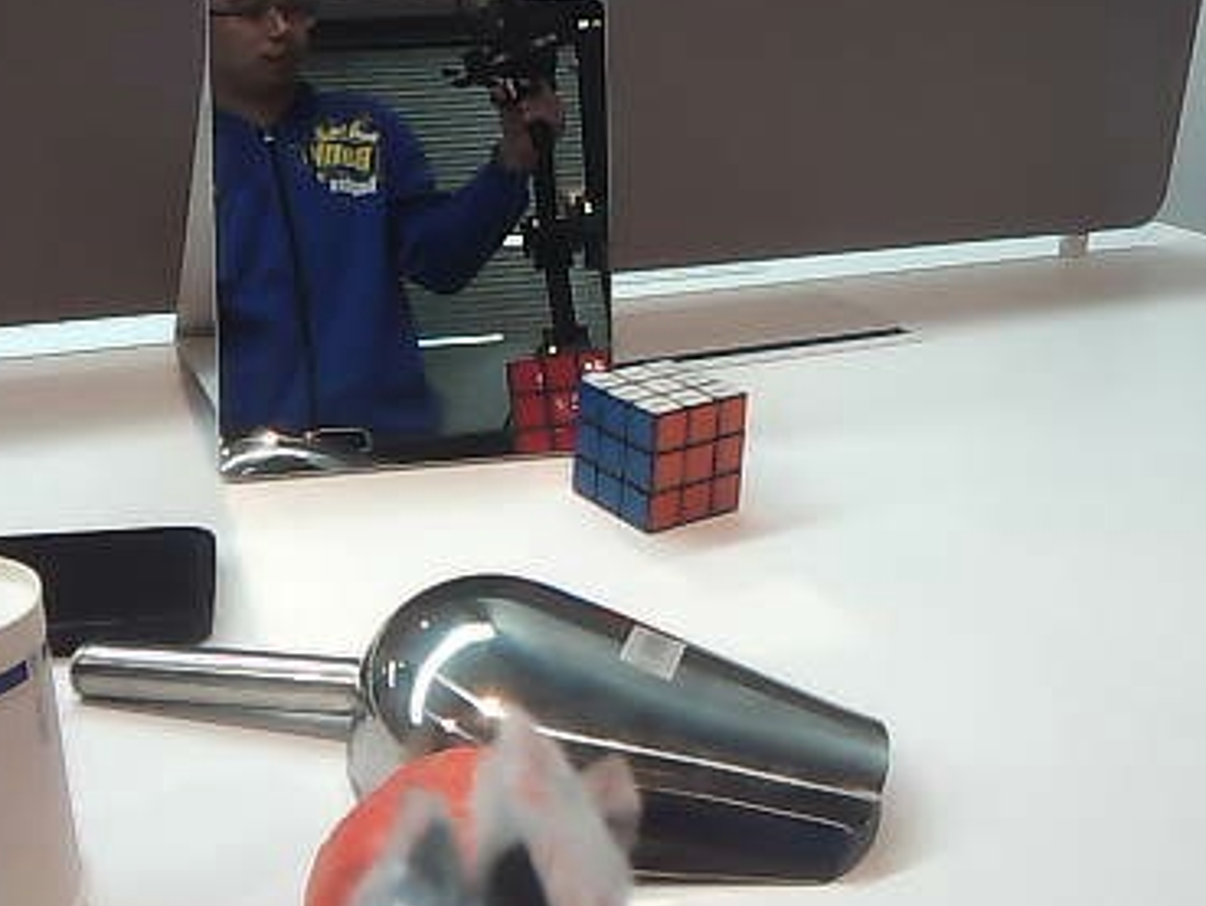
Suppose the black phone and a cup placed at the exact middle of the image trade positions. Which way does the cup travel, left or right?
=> left
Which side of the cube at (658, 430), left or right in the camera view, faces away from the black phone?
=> right
